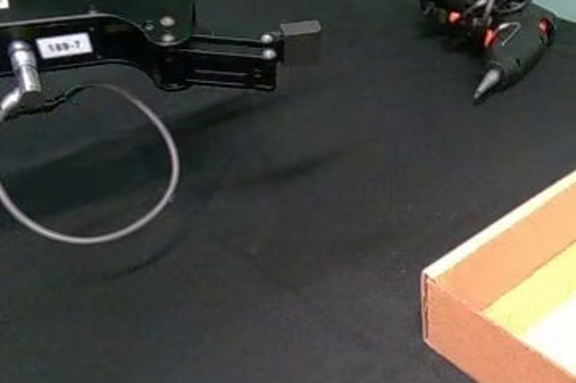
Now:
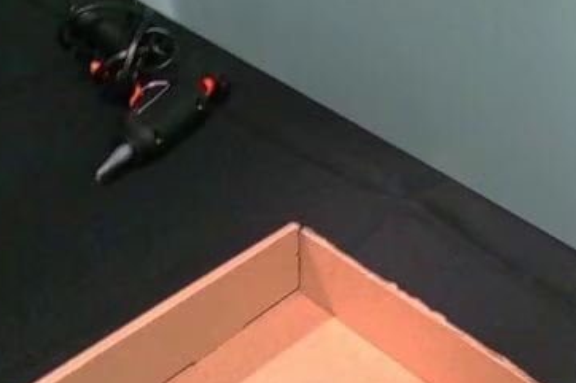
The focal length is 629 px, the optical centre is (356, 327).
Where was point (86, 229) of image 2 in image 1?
[475, 134]
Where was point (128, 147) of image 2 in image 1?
[496, 72]
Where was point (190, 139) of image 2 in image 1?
[533, 71]
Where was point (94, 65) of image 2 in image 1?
[454, 16]
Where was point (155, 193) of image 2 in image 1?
[521, 108]
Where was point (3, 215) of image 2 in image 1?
[405, 127]
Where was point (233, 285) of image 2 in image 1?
out of view
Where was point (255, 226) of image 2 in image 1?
out of view
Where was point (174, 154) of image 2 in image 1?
[525, 82]
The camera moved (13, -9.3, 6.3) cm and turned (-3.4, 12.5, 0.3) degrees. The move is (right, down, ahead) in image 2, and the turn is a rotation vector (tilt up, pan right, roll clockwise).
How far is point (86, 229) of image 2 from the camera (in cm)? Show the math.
Same point in image 1: (475, 134)
Lens distortion: small
Without the rotation = (475, 134) rotated by (3.4, -12.5, -0.3) degrees = (336, 96)
Shift in x = 336 − 86 = 250 px
Pixels from centre = 336 − 356 = -20 px
Depth = (focal length × move right − pixels from centre × move ahead) / shift = (629 × 13 − (-20) × 6.3) / 250 = (8177 − (-126)) / 250 = 8303 / 250 = 33.2 cm
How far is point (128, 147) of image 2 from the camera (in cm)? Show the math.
Same point in image 1: (496, 72)
Lens distortion: small
Without the rotation = (496, 72) rotated by (3.4, -12.5, -0.3) degrees = (357, 34)
Shift in x = 357 − 128 = 229 px
Pixels from centre = 357 − 356 = 1 px
Depth = (focal length × move right − pixels from centre × move ahead) / shift = (629 × 13 − 1 × 6.3) / 229 = (8177 − 6.3) / 229 = 8170.7 / 229 = 35.7 cm
